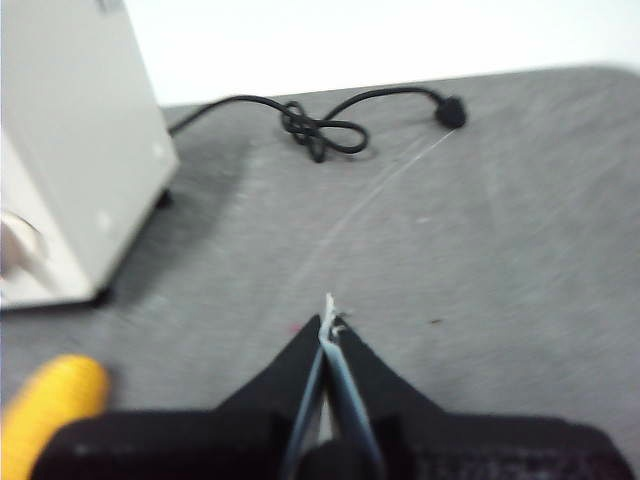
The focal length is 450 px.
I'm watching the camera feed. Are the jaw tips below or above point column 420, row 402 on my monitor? Above
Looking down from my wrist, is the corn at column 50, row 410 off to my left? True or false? True
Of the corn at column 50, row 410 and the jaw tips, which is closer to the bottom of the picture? The corn at column 50, row 410
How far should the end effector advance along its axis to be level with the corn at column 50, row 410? 0.070 m
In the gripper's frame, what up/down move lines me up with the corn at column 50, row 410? Down 0.095 m
